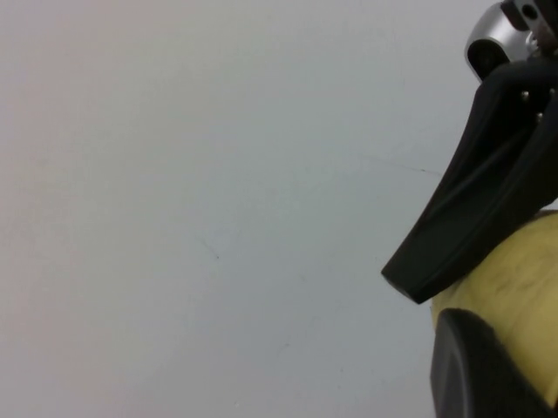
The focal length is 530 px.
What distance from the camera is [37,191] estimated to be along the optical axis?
1.398 feet

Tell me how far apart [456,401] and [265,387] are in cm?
42.7

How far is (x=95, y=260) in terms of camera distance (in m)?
0.444

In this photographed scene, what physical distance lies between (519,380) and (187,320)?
1.359 feet

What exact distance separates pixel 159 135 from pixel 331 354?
269mm

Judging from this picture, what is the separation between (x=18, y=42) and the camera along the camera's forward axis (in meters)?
0.418

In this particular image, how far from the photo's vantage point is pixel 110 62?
443 mm

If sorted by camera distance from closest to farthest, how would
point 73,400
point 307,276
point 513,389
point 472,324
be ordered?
point 513,389, point 472,324, point 73,400, point 307,276

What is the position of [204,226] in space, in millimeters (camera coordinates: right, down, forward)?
(-69, 12, 478)

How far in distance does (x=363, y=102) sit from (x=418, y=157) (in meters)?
0.087

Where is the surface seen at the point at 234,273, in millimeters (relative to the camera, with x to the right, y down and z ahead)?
(-43, 55, 490)

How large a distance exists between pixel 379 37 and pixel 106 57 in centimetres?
26.7

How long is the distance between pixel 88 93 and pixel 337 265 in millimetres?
278

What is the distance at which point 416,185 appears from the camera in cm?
56.2

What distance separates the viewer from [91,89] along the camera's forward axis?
438 millimetres

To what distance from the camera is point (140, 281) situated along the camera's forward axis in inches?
18.06

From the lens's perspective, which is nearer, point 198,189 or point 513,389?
point 513,389

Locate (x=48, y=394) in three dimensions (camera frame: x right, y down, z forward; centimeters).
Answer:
(-18.8, 14.6, 43.2)

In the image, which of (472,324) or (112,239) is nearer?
(472,324)

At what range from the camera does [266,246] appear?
1.645ft

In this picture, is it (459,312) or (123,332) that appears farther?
(123,332)

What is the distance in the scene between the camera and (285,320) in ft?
1.673

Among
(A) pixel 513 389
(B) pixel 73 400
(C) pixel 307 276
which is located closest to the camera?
(A) pixel 513 389
